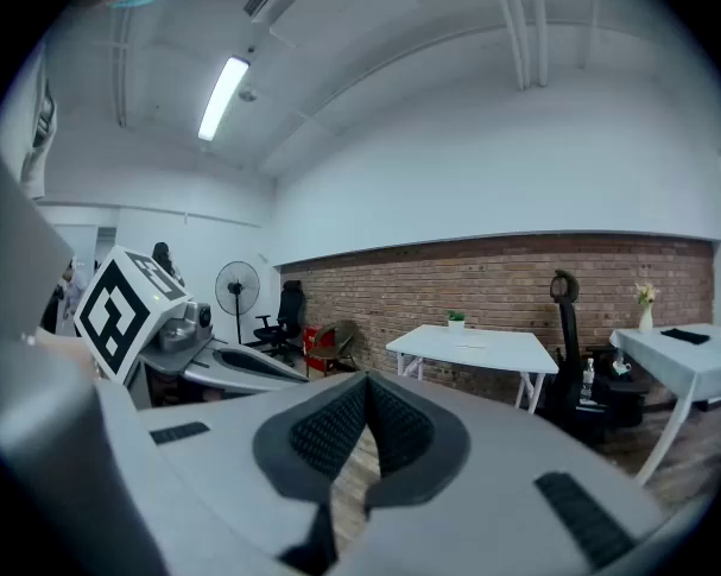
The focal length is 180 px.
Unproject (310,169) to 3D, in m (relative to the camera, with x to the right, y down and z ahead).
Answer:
(-0.780, -1.822, 2.411)

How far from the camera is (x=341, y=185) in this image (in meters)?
1.989

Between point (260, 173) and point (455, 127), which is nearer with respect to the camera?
point (455, 127)

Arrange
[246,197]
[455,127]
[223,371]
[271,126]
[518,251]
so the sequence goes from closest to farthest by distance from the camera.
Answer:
[223,371] → [518,251] → [455,127] → [271,126] → [246,197]

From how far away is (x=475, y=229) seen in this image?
1146 mm

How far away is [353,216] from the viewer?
1.877 meters

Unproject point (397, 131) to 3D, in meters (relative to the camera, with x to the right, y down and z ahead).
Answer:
(0.376, -1.650, 1.496)

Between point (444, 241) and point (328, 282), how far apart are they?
4.928ft

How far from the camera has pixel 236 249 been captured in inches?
106.72

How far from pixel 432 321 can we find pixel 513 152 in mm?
1545

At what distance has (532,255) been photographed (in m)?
0.990

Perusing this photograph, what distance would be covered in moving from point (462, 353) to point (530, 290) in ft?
2.766

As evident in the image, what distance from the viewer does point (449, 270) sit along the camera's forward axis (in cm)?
140.1

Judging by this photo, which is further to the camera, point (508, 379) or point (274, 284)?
point (274, 284)

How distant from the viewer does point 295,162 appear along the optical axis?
2.661 meters

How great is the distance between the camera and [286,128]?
1.974 meters

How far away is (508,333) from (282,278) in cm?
329.4

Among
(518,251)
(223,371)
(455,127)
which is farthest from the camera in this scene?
(455,127)

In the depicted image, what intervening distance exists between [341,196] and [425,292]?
1467 millimetres

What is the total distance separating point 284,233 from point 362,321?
2.013 metres

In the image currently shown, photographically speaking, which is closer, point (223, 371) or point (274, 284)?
point (223, 371)

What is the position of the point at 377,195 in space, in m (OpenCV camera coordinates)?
(0.164, -0.934, 1.678)

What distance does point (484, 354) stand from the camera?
70.6cm
